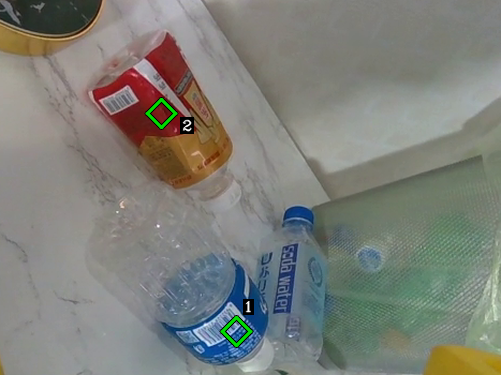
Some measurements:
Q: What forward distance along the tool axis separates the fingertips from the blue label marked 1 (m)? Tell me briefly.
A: Roughly 0.130 metres ahead of the tips.
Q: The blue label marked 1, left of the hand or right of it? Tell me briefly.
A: Right for the blue label marked 1.
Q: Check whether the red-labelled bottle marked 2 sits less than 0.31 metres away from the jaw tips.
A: yes
